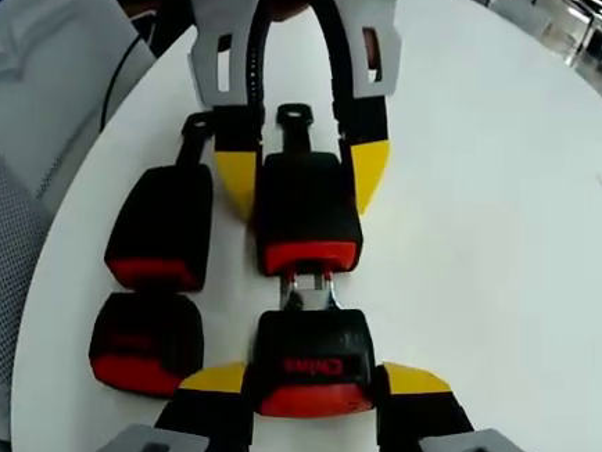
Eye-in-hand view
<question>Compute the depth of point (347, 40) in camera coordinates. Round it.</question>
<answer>Looks like 0.12 metres.</answer>
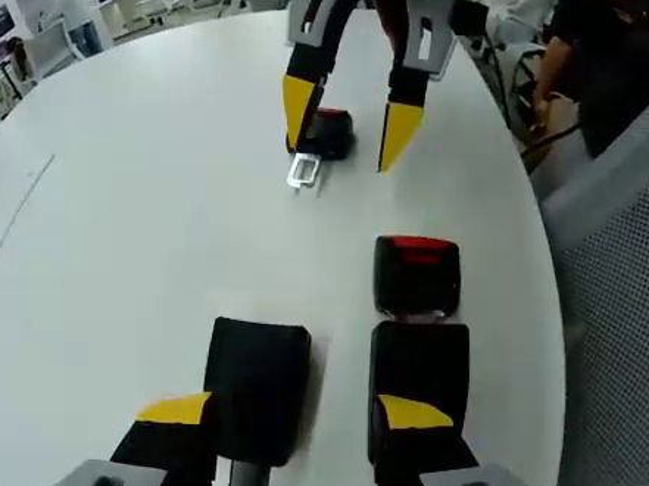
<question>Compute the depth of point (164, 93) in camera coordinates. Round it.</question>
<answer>Looks like 0.35 metres.</answer>
